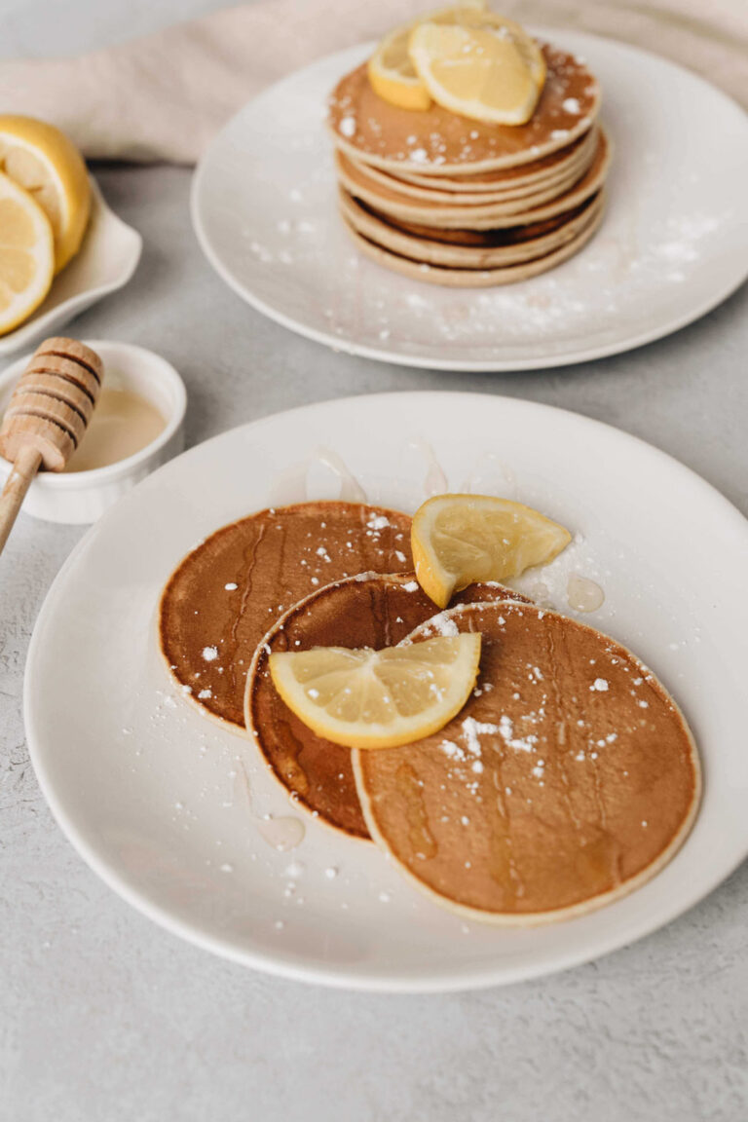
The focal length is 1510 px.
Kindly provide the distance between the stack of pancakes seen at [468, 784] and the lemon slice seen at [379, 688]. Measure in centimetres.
3.8 cm
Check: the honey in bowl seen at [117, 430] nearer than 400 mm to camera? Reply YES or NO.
NO
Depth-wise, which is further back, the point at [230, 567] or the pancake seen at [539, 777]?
the point at [230, 567]
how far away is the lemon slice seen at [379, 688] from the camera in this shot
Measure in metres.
0.439 m
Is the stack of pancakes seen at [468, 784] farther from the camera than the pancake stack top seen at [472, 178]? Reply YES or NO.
NO
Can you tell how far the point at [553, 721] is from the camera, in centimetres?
44.8 cm
